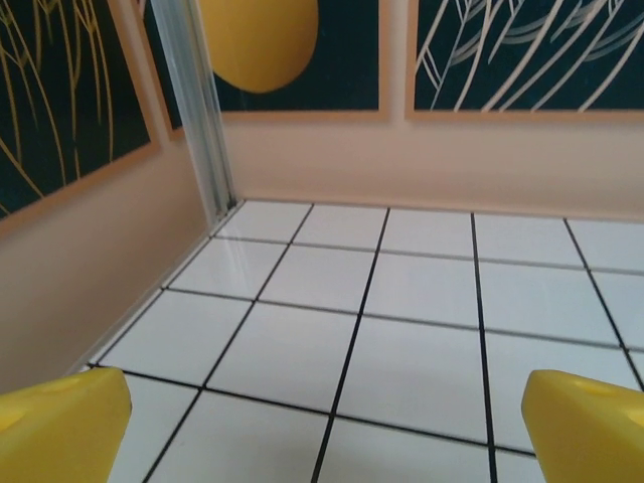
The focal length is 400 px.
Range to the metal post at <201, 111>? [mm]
525mm
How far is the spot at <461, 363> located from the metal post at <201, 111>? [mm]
438mm
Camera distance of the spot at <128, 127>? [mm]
432mm
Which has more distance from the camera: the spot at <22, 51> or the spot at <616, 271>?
The spot at <616, 271>
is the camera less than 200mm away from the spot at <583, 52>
No
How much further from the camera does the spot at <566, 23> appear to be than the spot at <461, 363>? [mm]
95mm
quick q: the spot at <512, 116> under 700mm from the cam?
Yes
